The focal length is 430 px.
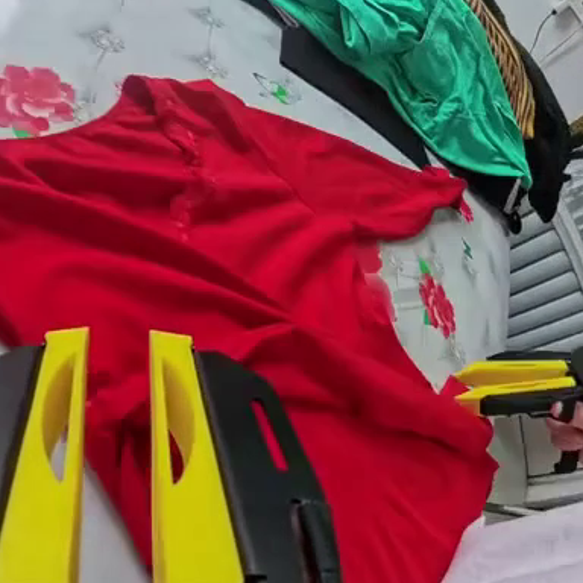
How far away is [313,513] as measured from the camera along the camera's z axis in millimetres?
76

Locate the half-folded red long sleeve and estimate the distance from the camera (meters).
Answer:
[213,230], 0.269 meters

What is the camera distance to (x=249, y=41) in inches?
17.37

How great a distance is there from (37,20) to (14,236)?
0.22m

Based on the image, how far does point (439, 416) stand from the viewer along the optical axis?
1.000 feet

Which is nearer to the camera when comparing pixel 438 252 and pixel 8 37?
pixel 8 37

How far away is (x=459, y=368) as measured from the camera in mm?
432

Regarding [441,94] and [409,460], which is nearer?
[409,460]

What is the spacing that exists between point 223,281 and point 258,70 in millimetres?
279

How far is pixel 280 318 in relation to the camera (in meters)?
0.26

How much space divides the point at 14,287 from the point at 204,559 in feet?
0.51

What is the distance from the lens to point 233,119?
1.030ft

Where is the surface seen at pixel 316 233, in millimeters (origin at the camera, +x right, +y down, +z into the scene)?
(19, -43, 323)

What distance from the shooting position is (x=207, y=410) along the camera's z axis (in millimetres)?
92

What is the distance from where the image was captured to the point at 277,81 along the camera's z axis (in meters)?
0.43

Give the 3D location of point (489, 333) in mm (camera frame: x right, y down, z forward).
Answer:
(253, 45, 530)

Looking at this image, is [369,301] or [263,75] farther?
[263,75]
